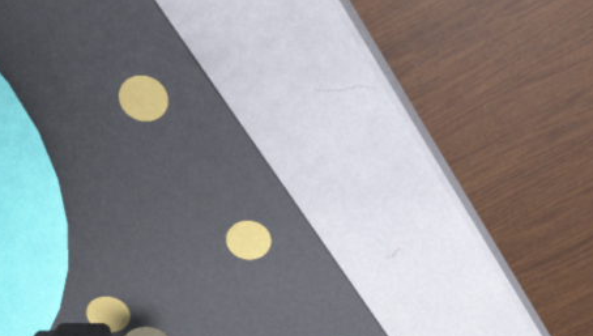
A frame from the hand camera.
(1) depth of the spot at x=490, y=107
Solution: 1147 mm
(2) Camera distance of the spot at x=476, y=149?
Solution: 1180 mm
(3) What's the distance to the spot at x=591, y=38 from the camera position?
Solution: 1086 mm
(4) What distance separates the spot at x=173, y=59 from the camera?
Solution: 198 mm
